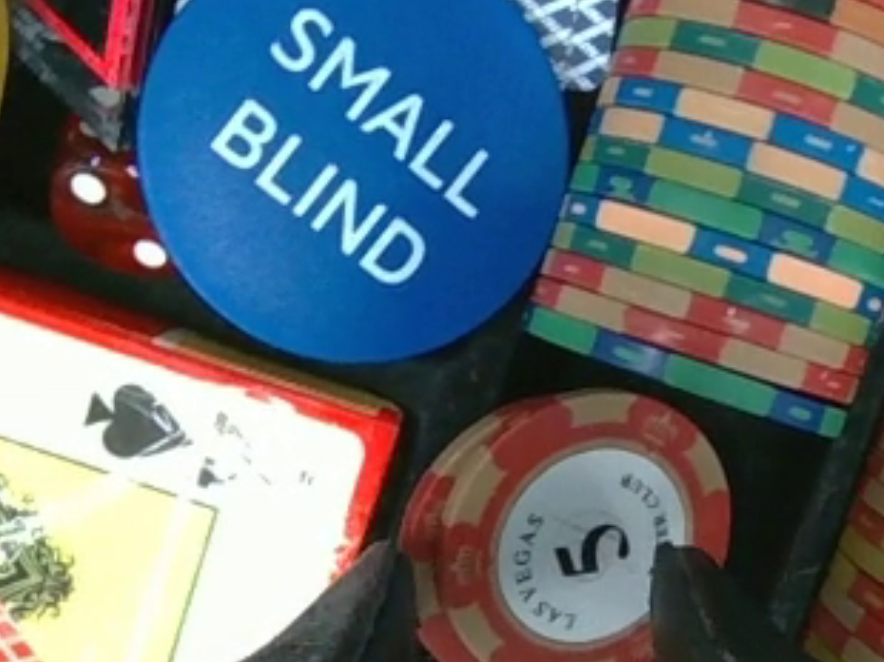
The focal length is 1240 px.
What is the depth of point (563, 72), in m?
0.144
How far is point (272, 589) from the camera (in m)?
0.150
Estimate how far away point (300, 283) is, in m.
0.143
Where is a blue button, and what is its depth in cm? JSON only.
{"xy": [355, 129], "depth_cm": 14.0}
